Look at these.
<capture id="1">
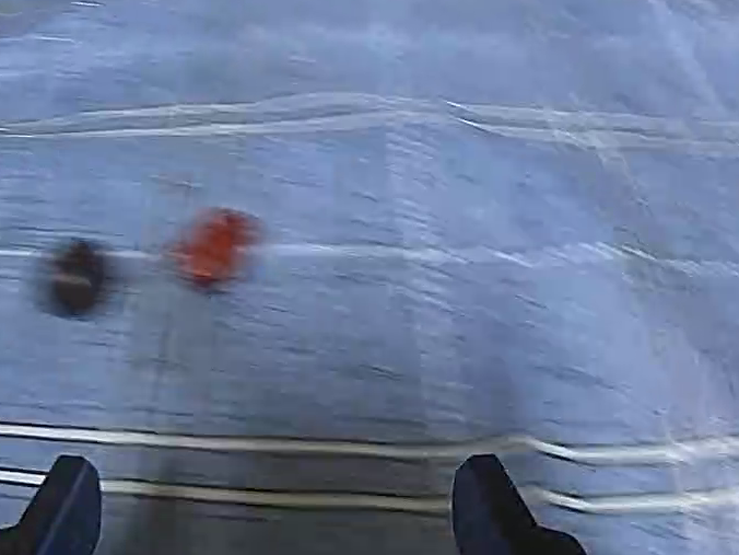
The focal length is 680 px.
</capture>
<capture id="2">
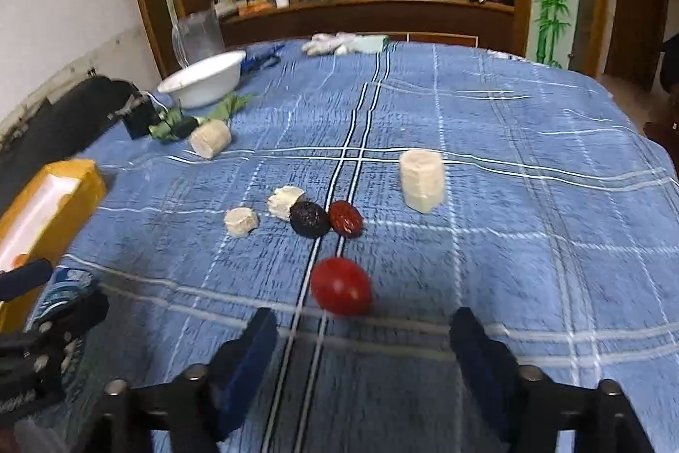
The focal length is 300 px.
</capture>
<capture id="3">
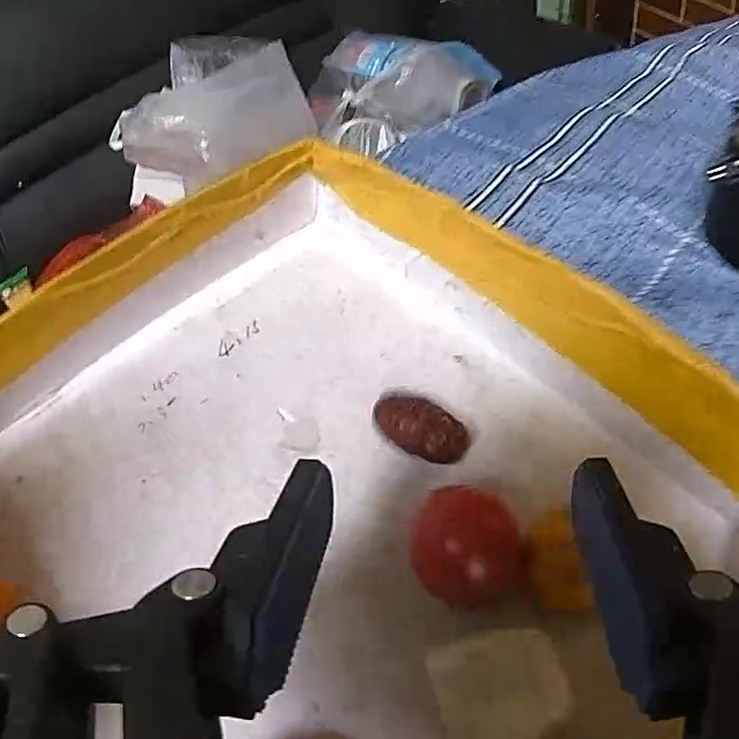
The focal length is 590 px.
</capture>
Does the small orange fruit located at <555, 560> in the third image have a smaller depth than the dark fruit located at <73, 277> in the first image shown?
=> yes
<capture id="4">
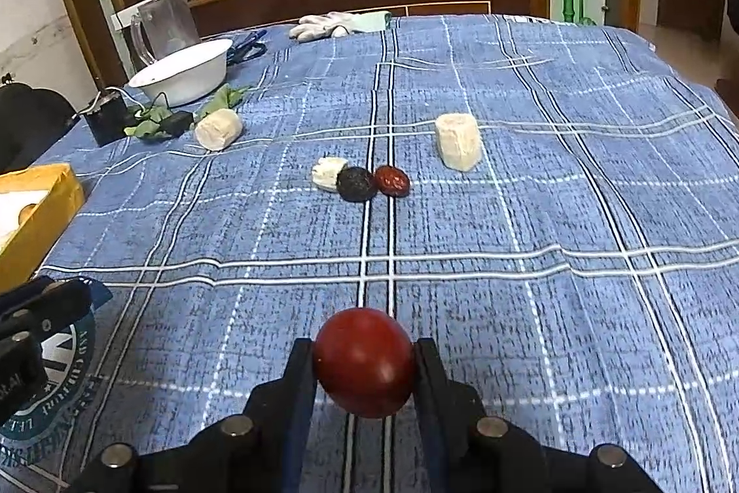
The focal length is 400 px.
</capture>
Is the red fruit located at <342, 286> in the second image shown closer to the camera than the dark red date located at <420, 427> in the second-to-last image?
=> yes
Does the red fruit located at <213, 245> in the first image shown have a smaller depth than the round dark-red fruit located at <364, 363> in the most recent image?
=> no
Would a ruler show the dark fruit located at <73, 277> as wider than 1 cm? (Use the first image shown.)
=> yes
